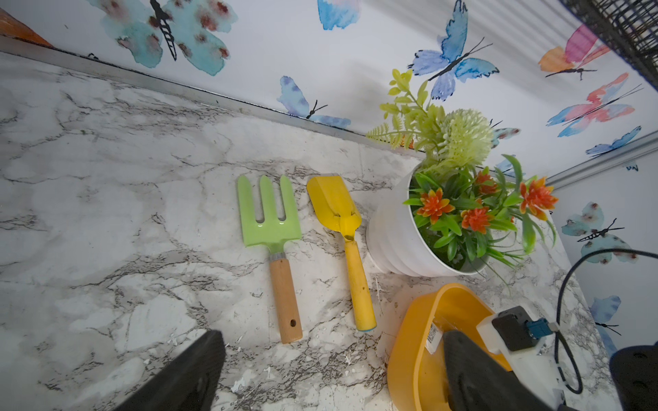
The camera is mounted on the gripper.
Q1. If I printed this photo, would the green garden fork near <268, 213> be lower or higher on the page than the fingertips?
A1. Higher

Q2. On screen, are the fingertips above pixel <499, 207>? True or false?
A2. False

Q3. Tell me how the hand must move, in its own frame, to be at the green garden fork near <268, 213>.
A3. Left by 81 mm, down by 47 mm, forward by 195 mm

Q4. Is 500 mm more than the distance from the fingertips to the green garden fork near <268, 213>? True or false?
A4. True

